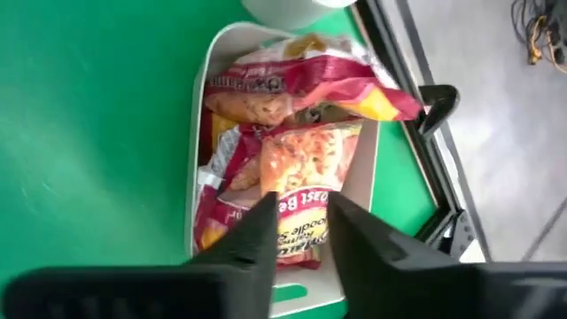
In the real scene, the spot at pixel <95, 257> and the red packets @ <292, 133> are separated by 18.1 centimeters, point to point.
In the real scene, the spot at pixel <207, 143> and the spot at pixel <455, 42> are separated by 191.5 centimeters, point to point.
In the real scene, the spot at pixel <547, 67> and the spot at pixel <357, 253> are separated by 295.6 centimeters, point to point.
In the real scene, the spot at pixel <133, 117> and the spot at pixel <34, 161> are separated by 7.1 centimeters, point to point.
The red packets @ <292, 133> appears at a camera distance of 19.4 centimeters.
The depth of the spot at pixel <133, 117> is 22.5 centimeters.
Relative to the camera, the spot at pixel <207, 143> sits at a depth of 21.7 centimeters.
